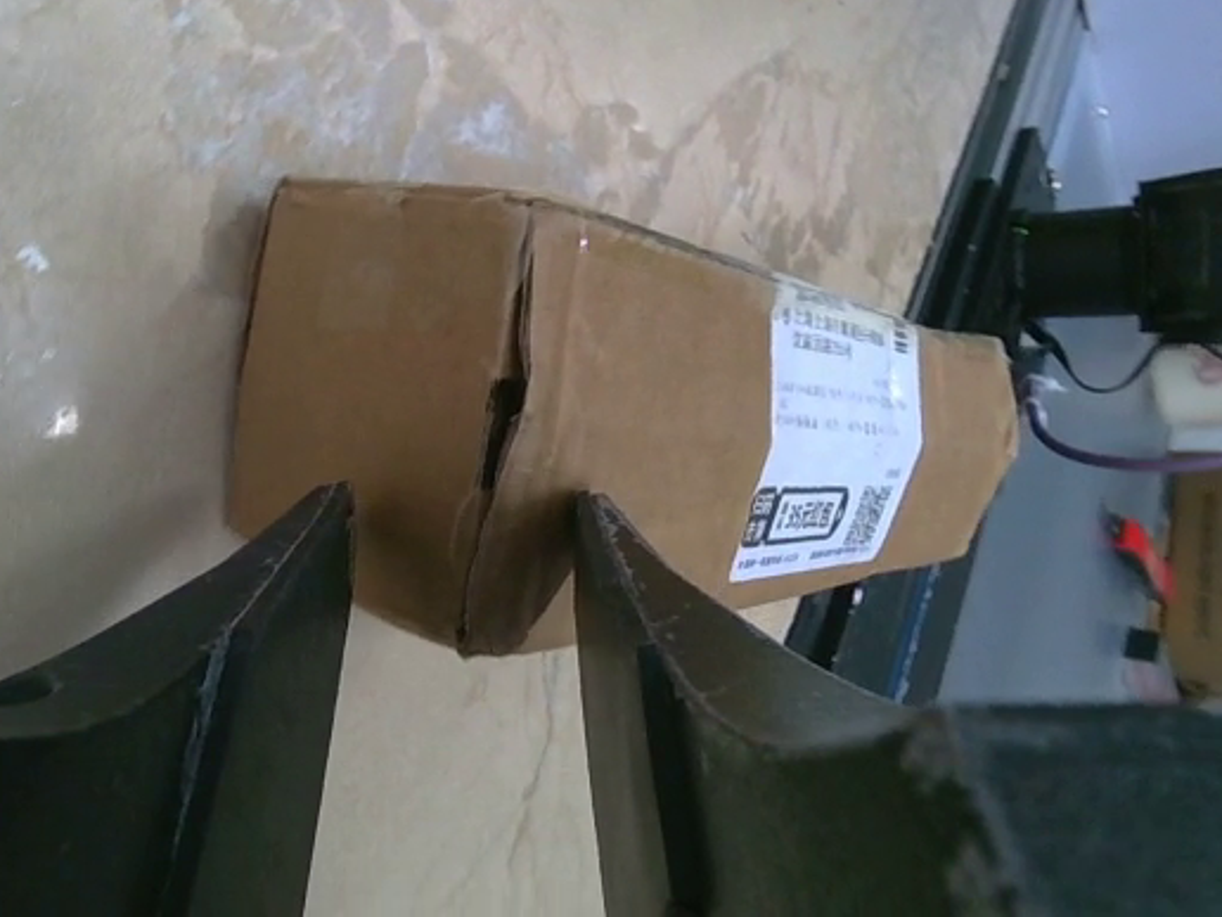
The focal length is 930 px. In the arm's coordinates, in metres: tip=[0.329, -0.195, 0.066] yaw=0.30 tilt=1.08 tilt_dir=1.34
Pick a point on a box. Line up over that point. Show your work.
Box: pixel (472, 354)
Spot straight below the gripper: (459, 508)
Gap right in the image: about -0.004 m
Gap up in the image: about 0.025 m
Image right, in the arm's axes = (cos(yaw), sin(yaw)) = (cos(0.30), sin(0.30)) = (0.955, 0.296)
Image up, in the arm's axes = (-sin(yaw), cos(yaw)) = (-0.296, 0.955)
Move = gap right * image right + gap up * image up = -0.004 * (0.955, 0.296) + 0.025 * (-0.296, 0.955) = (-0.011, 0.023) m
Target = tip + move = (0.329, -0.195) + (-0.011, 0.023) = (0.318, -0.172) m
Length of the move = sqrt((-0.011)^2 + 0.023^2) = 0.025 m
Lined up already (within 0.02 m)? 0.025 >= 0.02, so no
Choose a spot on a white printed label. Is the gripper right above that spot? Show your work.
White printed label: pixel (844, 361)
Spot straight below the gripper: (459, 508)
Gap right in the image: about 0.104 m
Gap up in the image: about 0.025 m
Image right, in the arm's axes = (cos(yaw), sin(yaw)) = (cos(0.30), sin(0.30)) = (0.955, 0.296)
Image up, in the arm's axes = (-sin(yaw), cos(yaw)) = (-0.296, 0.955)
Move = gap right * image right + gap up * image up = 0.104 * (0.955, 0.296) + 0.025 * (-0.296, 0.955) = (0.092, 0.055) m
Target = tip + move = (0.329, -0.195) + (0.092, 0.055) = (0.421, -0.140) m
Length of the move = sqrt(0.092^2 + 0.055^2) = 0.107 m
Lined up (within 0.02 m)? 0.107 >= 0.02, so no
